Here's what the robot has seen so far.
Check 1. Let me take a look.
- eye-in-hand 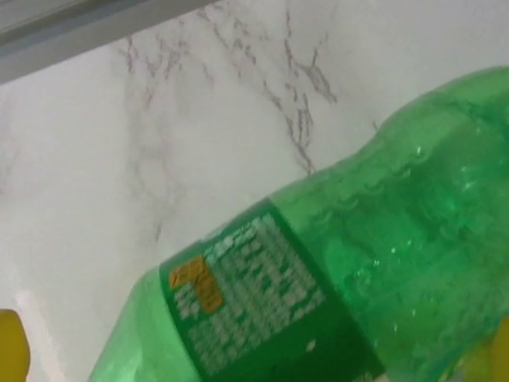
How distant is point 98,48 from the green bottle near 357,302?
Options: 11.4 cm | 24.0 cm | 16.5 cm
11.4 cm
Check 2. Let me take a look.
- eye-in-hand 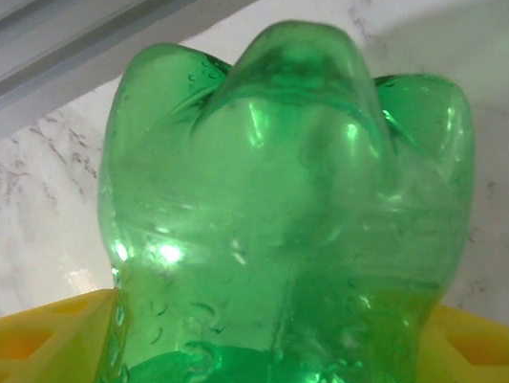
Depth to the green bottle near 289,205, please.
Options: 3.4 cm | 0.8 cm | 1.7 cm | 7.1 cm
7.1 cm
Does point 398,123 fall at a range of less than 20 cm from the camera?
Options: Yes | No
Yes
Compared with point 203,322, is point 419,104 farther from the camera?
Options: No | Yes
Yes
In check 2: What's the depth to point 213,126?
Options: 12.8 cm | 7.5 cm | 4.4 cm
7.5 cm
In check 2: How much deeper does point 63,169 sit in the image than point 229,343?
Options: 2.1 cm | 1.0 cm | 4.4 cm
4.4 cm
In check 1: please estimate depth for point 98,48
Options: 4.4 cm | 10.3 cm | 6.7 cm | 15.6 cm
15.6 cm
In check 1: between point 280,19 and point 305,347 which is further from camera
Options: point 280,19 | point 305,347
point 280,19
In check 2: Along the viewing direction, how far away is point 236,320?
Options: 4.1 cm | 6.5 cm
6.5 cm
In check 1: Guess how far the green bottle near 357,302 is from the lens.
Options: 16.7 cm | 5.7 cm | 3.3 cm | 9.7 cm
9.7 cm
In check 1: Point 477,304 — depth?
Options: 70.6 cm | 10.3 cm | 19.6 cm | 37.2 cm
10.3 cm
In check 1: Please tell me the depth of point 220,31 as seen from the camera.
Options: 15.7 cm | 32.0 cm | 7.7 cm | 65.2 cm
15.7 cm
